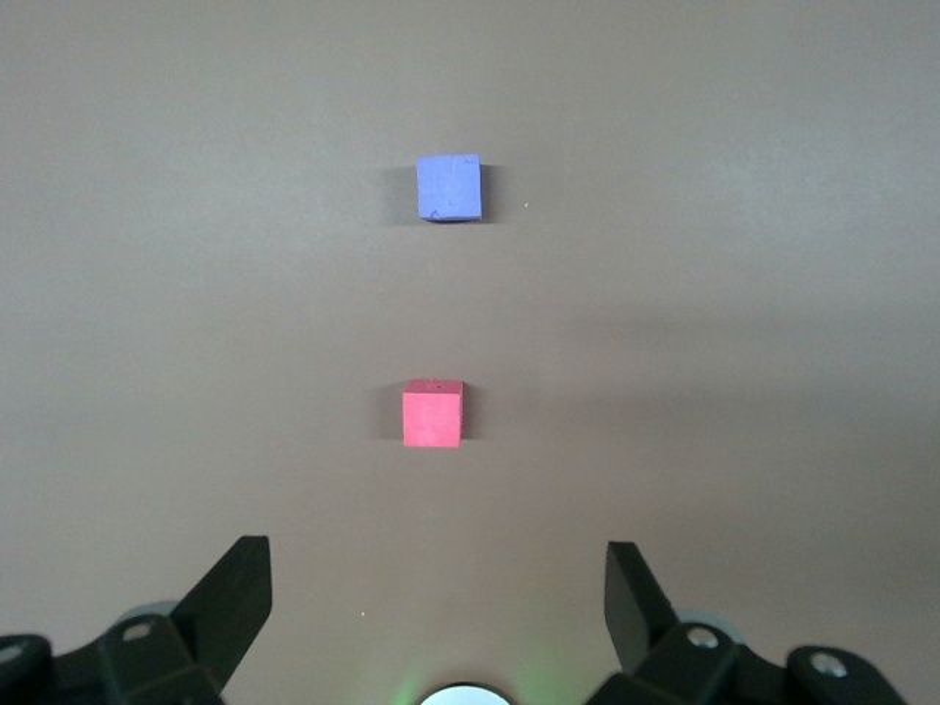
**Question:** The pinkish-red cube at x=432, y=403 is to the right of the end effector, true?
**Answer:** no

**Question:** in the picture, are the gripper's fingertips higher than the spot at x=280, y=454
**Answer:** no

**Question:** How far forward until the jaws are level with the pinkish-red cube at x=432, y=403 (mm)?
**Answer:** 435 millimetres

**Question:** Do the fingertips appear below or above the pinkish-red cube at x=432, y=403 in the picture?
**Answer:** below

